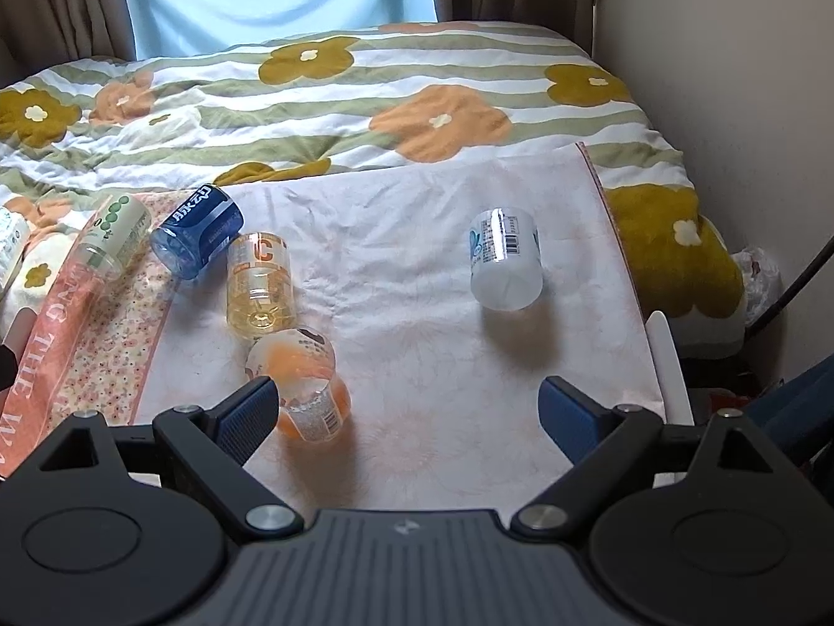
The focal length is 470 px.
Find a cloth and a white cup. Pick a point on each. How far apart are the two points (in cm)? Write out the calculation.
Cloth: at (441, 378), depth ≈ 35.8 cm
White cup: at (507, 276), depth ≈ 36.3 cm
Gap in the image plane ≈ 9.6 cm
Depth gap = 36.3 - 35.8 = 0.5 cm
Total distance = √(gap in the image plane² + depth gap²) = √(9.6² + 0.5²) = 9.6 cm
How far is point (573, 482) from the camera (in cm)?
6.4
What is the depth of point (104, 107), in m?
1.104
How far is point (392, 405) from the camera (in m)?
0.345
